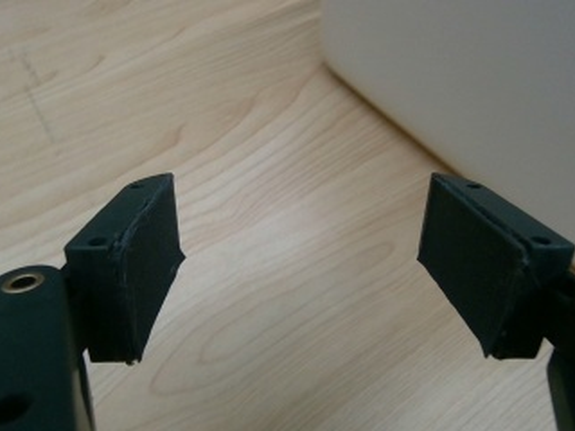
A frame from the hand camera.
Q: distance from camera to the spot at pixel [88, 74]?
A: approx. 26.2cm
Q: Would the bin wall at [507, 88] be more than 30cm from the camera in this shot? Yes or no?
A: no
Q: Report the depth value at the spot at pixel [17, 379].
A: approx. 5.1cm
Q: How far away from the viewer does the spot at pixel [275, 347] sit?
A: approx. 16.4cm
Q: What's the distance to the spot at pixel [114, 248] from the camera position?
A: approx. 7.3cm
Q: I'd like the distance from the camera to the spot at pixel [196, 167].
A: approx. 21.8cm
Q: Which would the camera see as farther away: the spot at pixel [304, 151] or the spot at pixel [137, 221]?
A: the spot at pixel [304, 151]
